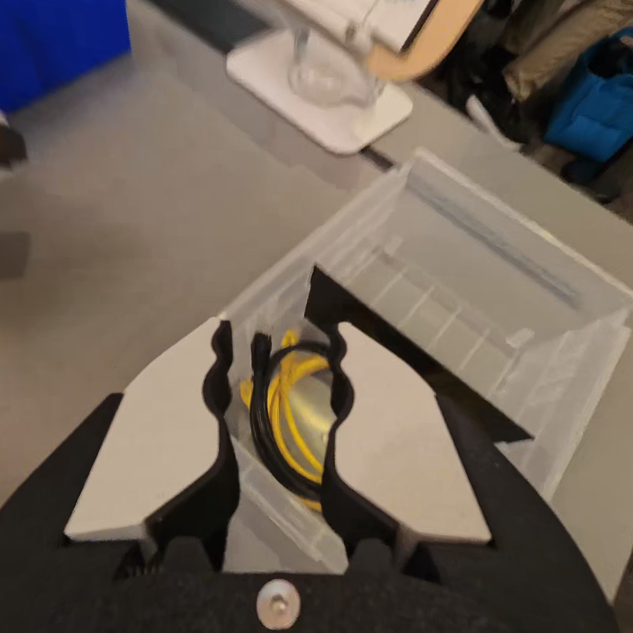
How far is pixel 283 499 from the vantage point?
21.8cm

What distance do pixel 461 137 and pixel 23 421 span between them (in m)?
0.598

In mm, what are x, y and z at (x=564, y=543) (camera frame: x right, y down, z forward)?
(41, 39, 61)

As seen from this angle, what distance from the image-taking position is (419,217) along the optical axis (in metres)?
0.372

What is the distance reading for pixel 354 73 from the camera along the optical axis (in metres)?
0.552

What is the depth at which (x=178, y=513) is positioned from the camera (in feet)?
0.193

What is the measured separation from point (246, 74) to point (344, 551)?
1.848 ft

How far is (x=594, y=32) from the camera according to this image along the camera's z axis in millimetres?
1469

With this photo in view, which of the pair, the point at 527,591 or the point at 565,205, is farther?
the point at 565,205

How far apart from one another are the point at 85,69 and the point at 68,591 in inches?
22.91

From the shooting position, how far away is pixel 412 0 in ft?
1.110

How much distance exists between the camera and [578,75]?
5.621 feet

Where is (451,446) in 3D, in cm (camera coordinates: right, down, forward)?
(2.9, 2.9, 7.9)

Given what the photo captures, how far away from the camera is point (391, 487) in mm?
68

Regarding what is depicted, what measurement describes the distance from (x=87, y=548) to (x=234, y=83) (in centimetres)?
57.0

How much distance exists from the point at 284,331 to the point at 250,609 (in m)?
0.291

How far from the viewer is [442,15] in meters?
0.333

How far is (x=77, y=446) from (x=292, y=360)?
23.9 centimetres

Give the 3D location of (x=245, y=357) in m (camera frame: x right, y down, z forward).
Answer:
(-0.059, 0.035, 0.287)

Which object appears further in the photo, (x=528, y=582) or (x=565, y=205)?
(x=565, y=205)
